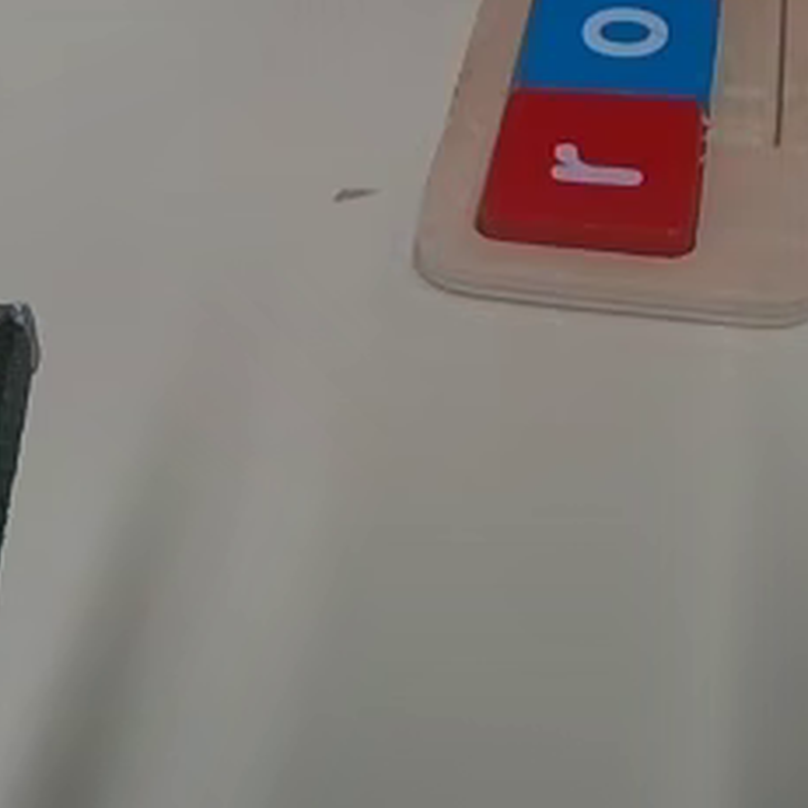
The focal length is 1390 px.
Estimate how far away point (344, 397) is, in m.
0.226
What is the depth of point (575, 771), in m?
0.180
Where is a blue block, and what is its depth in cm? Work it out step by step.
Pixel: (603, 36)
Edges: (527, 29), (715, 45)
Apparent span = √((715 − 527)² + (45 − 29)²) = 189 px
Physical span ≈ 3.7 cm
Depth = focal length × physical span / apparent span = 1390 × 3.7 / 189 = 27.2 cm
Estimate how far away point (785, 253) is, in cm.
23.8
